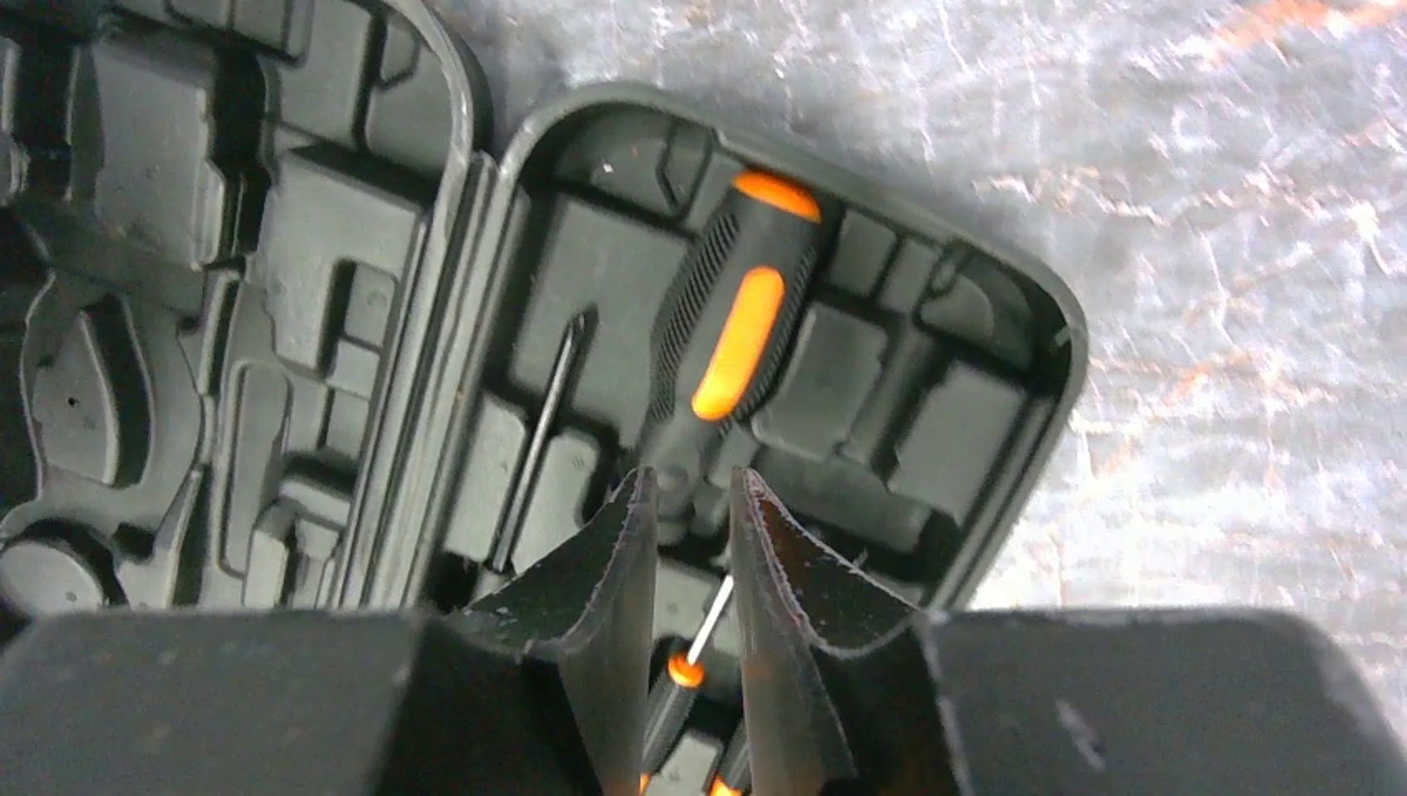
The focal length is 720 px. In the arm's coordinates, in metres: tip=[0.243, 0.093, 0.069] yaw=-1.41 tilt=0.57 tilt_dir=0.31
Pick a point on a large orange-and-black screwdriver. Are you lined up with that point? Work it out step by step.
Large orange-and-black screwdriver: pixel (730, 310)
Where the gripper would land: (709, 424)
Gap right in the image ≈ 0.006 m
Gap up in the image ≈ 0.030 m
Image right, in the arm's axes = (cos(yaw), sin(yaw)) = (cos(-1.41), sin(-1.41)) = (0.160, -0.987)
Image up, in the arm's axes = (-sin(yaw), cos(yaw)) = (0.987, 0.160)
Move = gap right * image right + gap up * image up = 0.006 * (0.160, -0.987) + 0.030 * (0.987, 0.160) = (0.031, -0.001) m
Goal = tip + move = (0.243, 0.093) + (0.031, -0.001) = (0.274, 0.092) m
Distance to move = sqrt(0.031^2 + (-0.001)^2) = 0.031 m
Lined up (within 0.02 m)? 0.031 >= 0.02, so no
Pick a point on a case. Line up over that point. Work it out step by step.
Case: pixel (301, 281)
Where the gripper would land: (709, 424)
Gap right in the image ≈ -0.106 m
Gap up in the image ≈ 0.035 m
Image right, in the arm's axes = (cos(yaw), sin(yaw)) = (cos(-1.41), sin(-1.41)) = (0.160, -0.987)
Image up, in the arm's axes = (-sin(yaw), cos(yaw)) = (0.987, 0.160)
Move = gap right * image right + gap up * image up = -0.106 * (0.160, -0.987) + 0.035 * (0.987, 0.160) = (0.018, 0.110) m
Goal = tip + move = (0.243, 0.093) + (0.018, 0.110) = (0.261, 0.203) m
Distance to move = sqrt(0.018^2 + 0.110^2) = 0.111 m
Lined up to begin with (within 0.02 m)? 0.111 >= 0.02, so no
